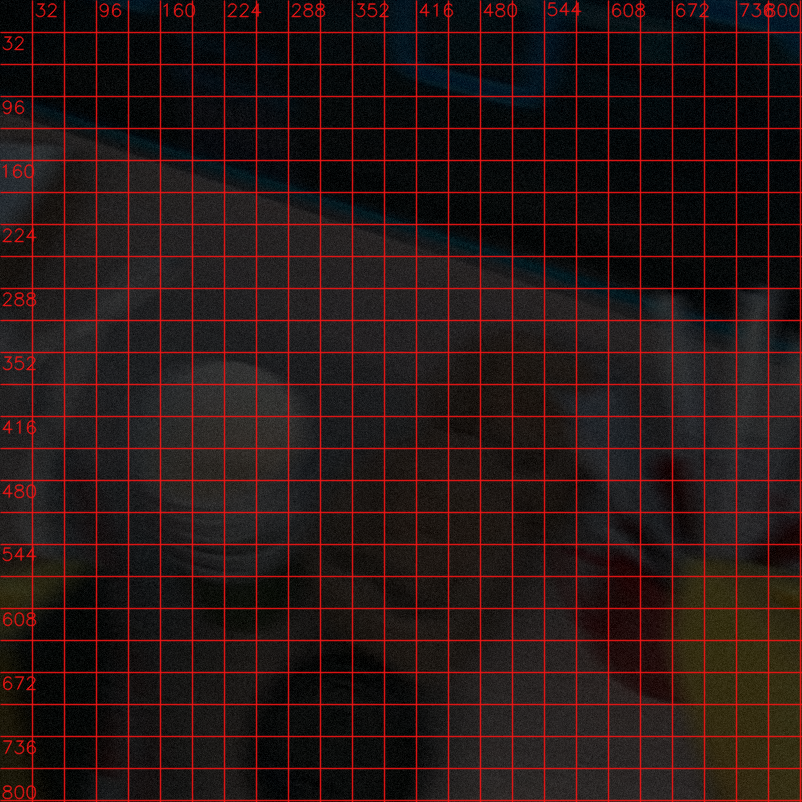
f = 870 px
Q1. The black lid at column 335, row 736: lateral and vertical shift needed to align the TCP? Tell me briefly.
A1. I'd say 2.3 centimeters left and 33.7 centimeters down.

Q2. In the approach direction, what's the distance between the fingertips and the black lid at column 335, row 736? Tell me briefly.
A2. Still 22.7 centimeters.

